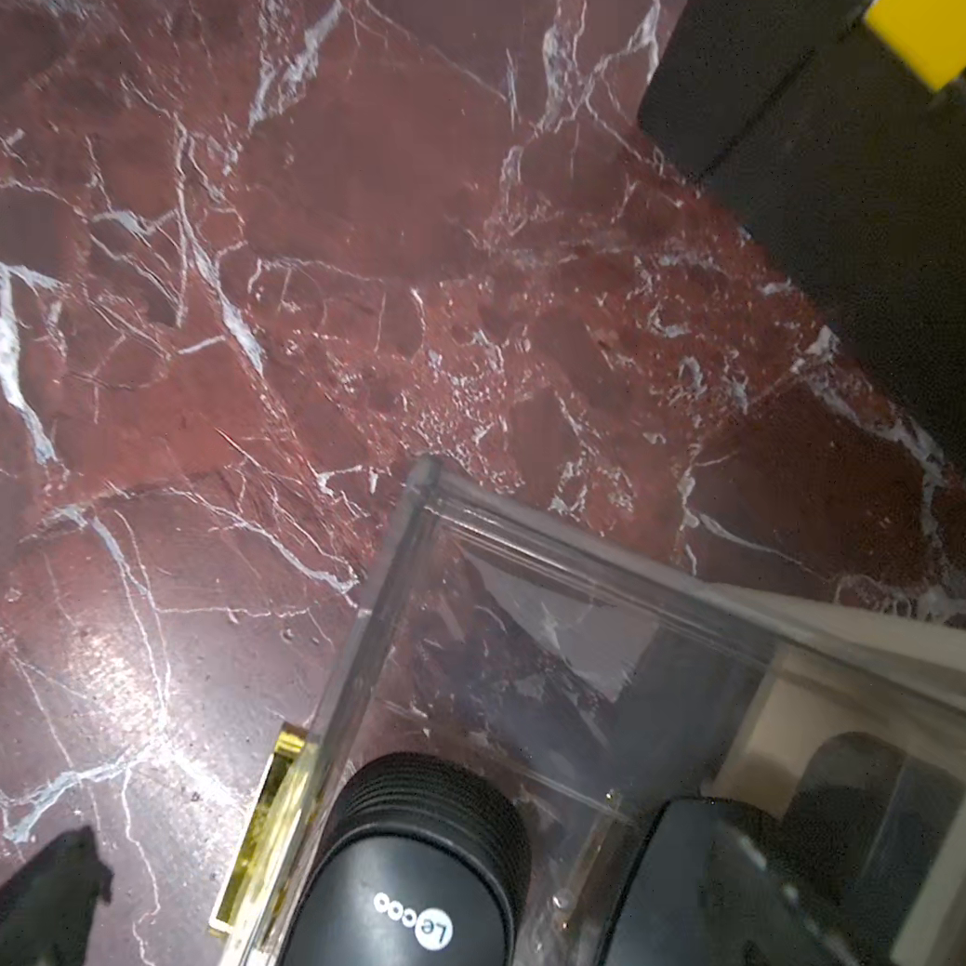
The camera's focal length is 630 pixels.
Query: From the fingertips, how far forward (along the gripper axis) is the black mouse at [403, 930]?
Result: approximately 4.2cm
